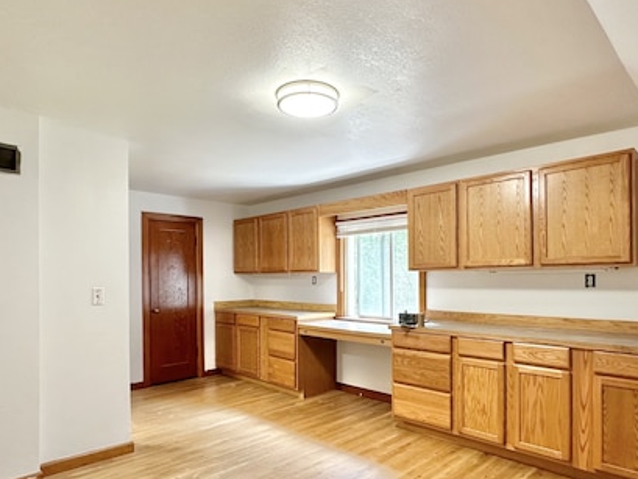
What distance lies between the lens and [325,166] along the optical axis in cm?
412

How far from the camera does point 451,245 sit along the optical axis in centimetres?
354

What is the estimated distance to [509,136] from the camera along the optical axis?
3.24 m

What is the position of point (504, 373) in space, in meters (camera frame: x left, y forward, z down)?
(-1.33, 2.94, 0.96)

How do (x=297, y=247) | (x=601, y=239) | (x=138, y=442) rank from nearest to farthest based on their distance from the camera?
(x=601, y=239) → (x=138, y=442) → (x=297, y=247)

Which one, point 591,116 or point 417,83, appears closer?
point 417,83

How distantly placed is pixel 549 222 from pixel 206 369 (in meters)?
4.53

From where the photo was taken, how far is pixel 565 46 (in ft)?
6.51

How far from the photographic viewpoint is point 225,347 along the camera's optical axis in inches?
222

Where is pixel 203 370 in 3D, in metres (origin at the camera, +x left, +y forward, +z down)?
(1.52, 5.63, 1.76)

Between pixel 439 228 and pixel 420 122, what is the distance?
3.37 ft

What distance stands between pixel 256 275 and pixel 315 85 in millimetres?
4142

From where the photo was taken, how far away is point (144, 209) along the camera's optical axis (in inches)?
212

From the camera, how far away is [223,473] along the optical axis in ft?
9.16

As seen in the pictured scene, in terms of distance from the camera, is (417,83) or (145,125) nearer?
(417,83)

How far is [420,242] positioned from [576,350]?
1.52 meters

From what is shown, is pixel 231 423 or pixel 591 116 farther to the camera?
pixel 231 423

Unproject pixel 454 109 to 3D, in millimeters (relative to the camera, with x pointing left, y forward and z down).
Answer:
(-855, 2745, -797)

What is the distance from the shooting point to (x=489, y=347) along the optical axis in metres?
3.03

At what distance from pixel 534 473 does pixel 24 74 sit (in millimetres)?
3856

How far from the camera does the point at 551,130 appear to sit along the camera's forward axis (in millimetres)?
3093

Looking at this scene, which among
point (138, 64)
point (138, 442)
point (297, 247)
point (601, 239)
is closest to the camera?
point (138, 64)

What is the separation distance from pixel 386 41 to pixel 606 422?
250 cm
